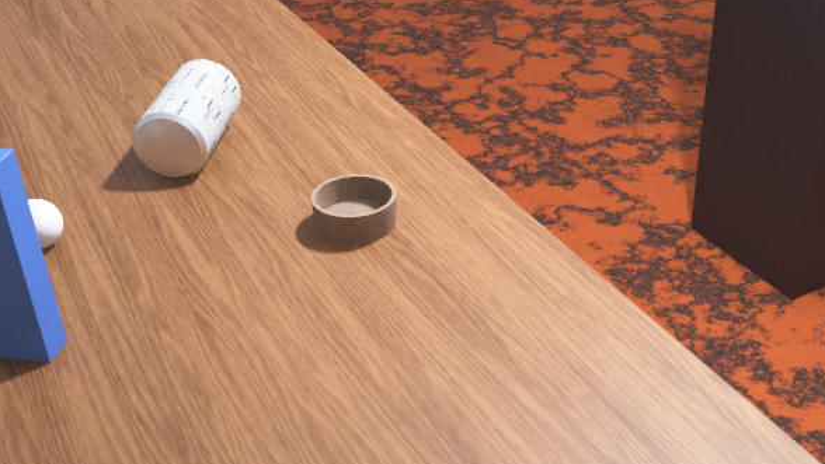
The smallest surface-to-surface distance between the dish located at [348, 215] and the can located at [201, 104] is 4.8 inches.
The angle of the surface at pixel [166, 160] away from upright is 0 degrees.
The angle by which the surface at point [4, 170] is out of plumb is 0 degrees.
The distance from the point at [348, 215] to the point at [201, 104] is 8.1 inches.
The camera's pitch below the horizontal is 32 degrees.
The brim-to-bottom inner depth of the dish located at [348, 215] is 0.9 inches.
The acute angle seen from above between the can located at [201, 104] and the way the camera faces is 9 degrees.
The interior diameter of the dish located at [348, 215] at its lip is 2.5 inches.
